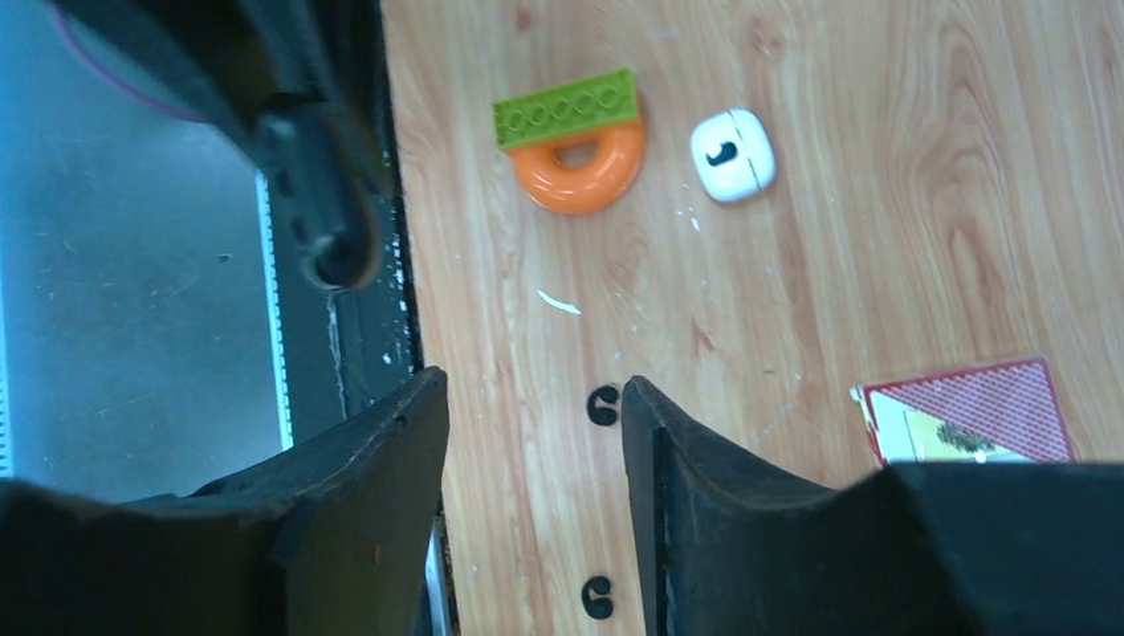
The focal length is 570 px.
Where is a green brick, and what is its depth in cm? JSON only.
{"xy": [587, 105], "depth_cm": 37.1}
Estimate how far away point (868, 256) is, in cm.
34.3
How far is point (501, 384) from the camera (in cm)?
41.2
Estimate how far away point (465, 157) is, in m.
0.427
